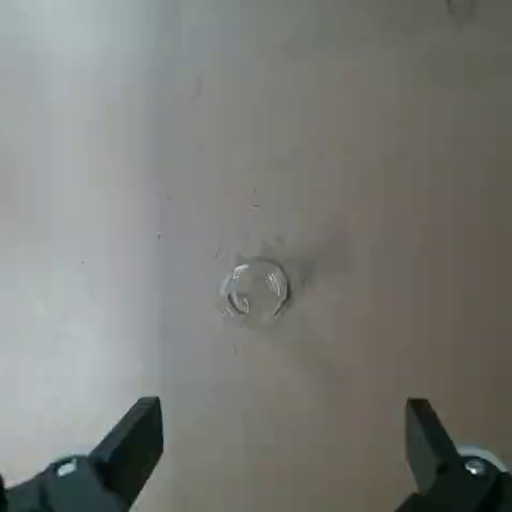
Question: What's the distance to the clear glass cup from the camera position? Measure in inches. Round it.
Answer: approx. 23 inches

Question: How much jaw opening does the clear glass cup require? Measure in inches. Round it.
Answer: approx. 4 inches

